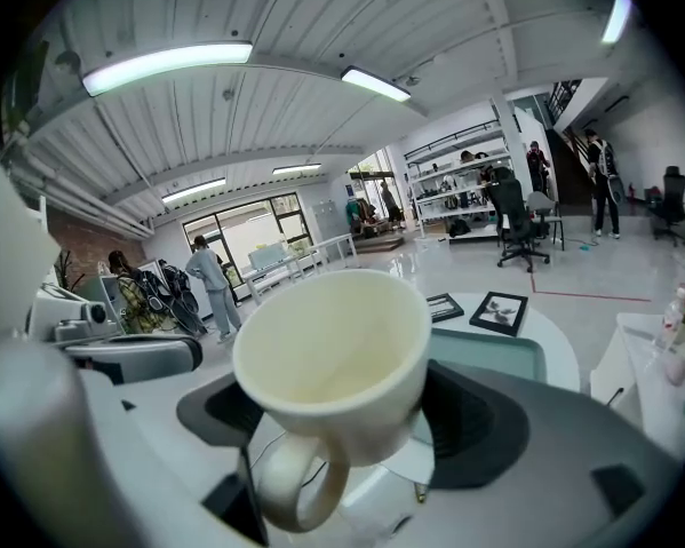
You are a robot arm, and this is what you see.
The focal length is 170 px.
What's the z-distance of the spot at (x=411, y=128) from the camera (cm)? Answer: 314.7
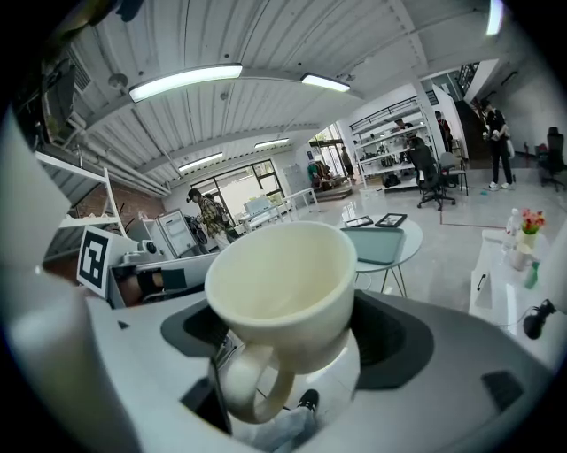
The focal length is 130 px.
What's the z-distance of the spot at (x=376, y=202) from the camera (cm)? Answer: 274.0
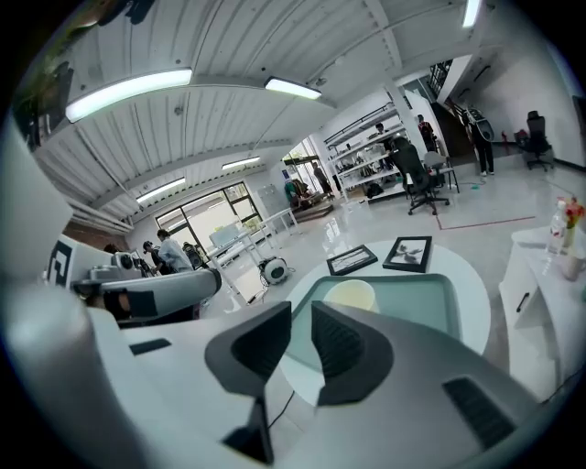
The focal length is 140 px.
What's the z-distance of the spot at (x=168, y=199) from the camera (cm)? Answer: 329.5
